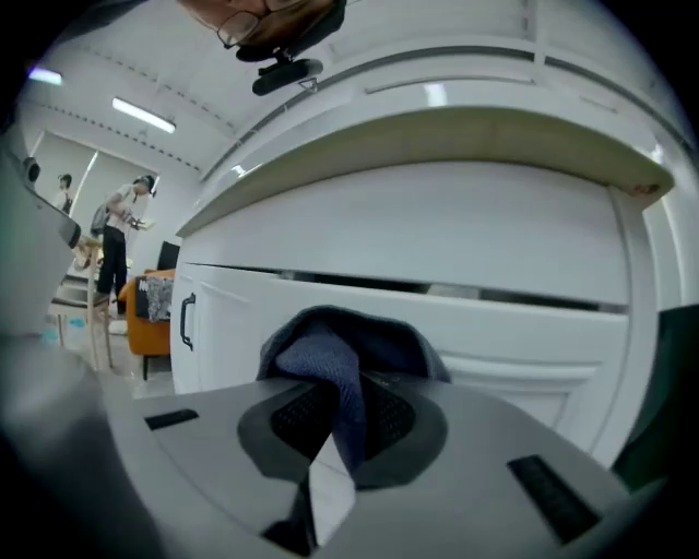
1. Along the viewing direction, how far away is the spot at pixel column 421, row 210 in inches? No need to be exact.
4 in
2. Quick one: the spot at pixel column 308, row 170 or the spot at pixel column 468, row 188, which is farther out from the camera?
The spot at pixel column 308, row 170
3. From where this photo was taken, how far away is the spot at pixel column 327, row 131 in inches? No need to be exact.
4 in
4. Can you tell how far the spot at pixel column 468, row 181 is from the camera in inches? No need to be exact.
4 in
5. Quick one: depth of the spot at pixel column 500, row 322 in inches? No need to be exact.
3 in
6. Roughly how far is the spot at pixel column 327, row 131 from the spot at pixel column 500, row 322 in the actual scene in inches? No need to be exact.
7 in
